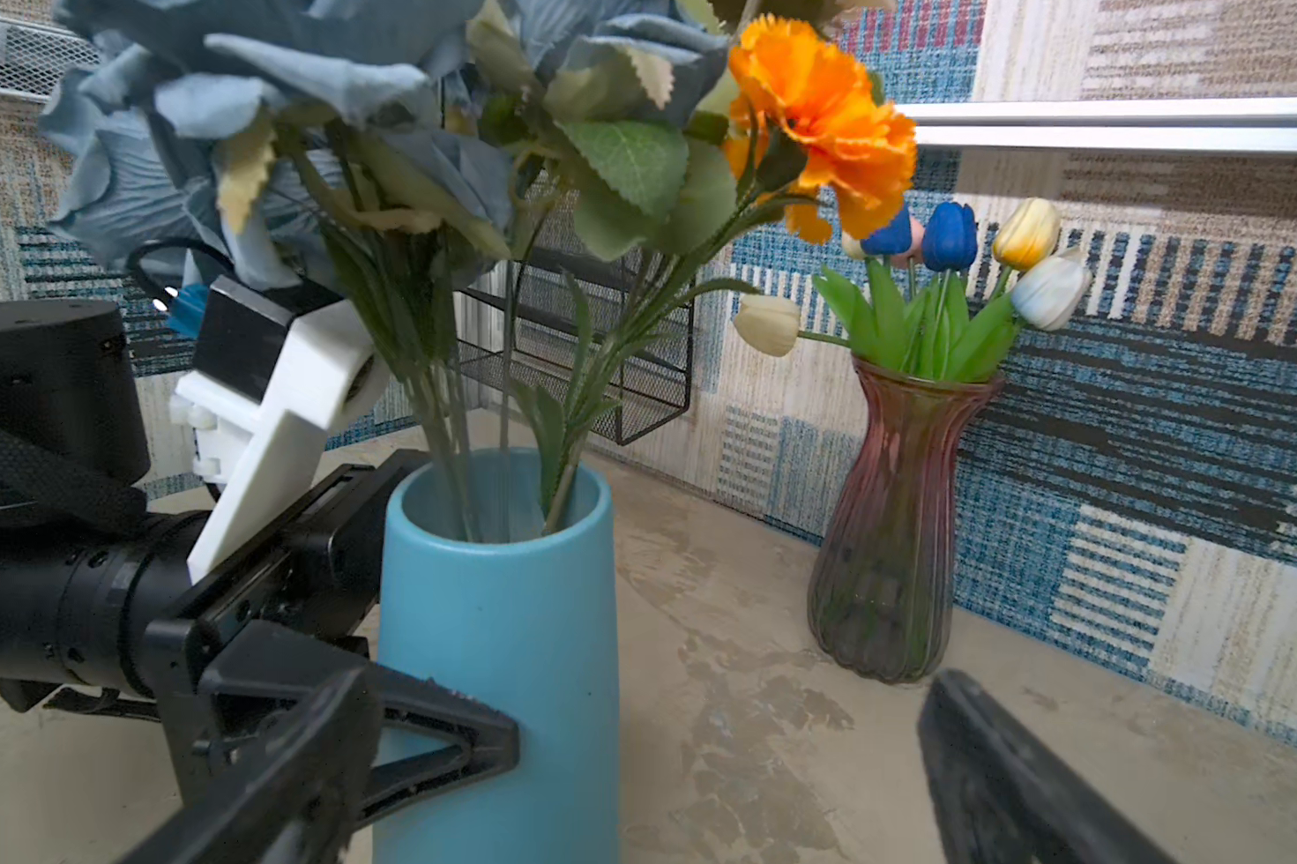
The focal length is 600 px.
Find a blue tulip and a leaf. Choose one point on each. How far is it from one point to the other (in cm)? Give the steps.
Blue tulip: pixel (950, 234), depth ≈ 41.1 cm
Leaf: pixel (637, 153), depth ≈ 13.2 cm
Gap across the image ≈ 21.4 cm
Depth gap = 41.1 - 13.2 = 27.9 cm
Total distance = √(gap across the image² + depth gap²) = √(21.4² + 27.9²) = 35.2 cm
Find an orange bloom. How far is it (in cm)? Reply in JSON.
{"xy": [802, 84], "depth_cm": 17.7}
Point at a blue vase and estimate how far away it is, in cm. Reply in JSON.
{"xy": [496, 616], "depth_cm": 16.7}
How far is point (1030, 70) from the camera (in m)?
0.464
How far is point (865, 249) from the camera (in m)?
0.409
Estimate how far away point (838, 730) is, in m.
0.393
